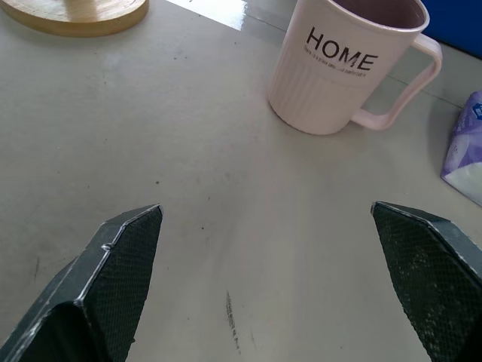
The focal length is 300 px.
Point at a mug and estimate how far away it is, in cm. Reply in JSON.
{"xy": [342, 63], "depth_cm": 17.7}
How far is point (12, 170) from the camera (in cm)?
16.9
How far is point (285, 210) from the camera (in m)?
0.186
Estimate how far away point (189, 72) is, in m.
0.238
